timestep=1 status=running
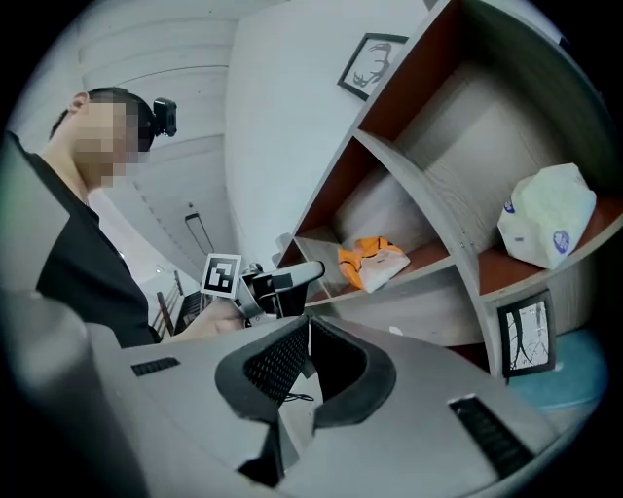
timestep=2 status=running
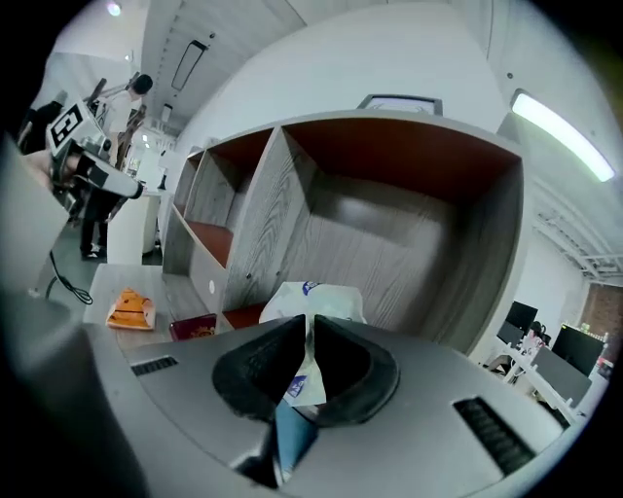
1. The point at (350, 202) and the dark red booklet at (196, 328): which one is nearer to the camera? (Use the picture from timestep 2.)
the point at (350, 202)
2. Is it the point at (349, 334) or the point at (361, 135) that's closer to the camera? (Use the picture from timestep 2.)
the point at (349, 334)
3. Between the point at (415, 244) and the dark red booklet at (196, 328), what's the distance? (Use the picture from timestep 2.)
57.5cm
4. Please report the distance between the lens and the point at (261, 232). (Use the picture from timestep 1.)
113.6cm
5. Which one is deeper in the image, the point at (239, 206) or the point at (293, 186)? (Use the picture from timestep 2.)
the point at (239, 206)
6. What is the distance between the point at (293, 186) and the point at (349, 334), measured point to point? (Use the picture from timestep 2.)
20.6cm
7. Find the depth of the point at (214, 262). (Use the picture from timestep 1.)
20.1cm
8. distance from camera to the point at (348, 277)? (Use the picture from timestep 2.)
23.2cm
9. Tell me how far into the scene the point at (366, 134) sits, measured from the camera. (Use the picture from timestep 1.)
16.8cm
